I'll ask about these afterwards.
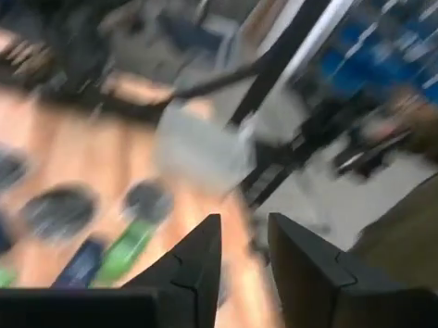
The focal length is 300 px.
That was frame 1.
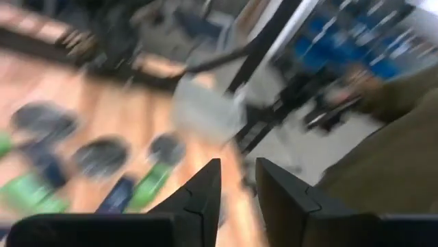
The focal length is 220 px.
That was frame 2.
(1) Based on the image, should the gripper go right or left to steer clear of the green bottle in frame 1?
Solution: right
